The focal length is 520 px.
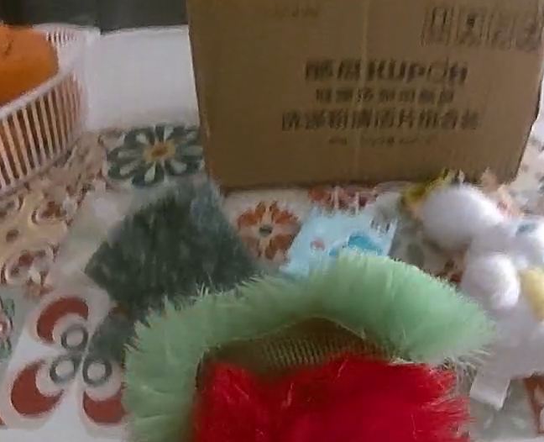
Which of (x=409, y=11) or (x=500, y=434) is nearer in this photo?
(x=500, y=434)

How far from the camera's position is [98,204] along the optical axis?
36.4cm

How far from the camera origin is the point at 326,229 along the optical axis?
286 mm

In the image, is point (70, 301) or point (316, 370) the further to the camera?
point (70, 301)

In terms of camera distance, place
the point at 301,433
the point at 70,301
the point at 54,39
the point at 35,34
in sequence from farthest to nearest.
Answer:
the point at 54,39 → the point at 35,34 → the point at 70,301 → the point at 301,433

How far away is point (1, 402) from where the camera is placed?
9.28 inches

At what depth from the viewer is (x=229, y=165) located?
34.5 cm

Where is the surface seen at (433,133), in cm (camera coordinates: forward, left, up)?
(33.3, -10.8, 6.1)

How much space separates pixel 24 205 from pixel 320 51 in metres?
0.25

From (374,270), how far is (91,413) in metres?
0.20

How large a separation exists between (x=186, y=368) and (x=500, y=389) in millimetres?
183

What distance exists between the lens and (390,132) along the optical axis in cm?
33.3

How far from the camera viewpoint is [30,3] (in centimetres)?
152.6

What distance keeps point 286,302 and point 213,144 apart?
0.848ft

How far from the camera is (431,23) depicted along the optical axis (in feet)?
0.93

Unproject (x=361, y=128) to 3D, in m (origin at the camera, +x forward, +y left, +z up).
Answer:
(0.330, -0.058, 0.061)

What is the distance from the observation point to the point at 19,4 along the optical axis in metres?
1.52

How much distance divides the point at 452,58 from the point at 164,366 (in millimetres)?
279

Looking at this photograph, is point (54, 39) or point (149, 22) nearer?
point (54, 39)

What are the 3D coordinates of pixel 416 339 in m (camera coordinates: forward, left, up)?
(0.083, -0.024, -0.020)

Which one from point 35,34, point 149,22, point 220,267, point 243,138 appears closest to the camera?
point 220,267

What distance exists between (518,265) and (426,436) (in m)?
0.16

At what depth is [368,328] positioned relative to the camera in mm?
83
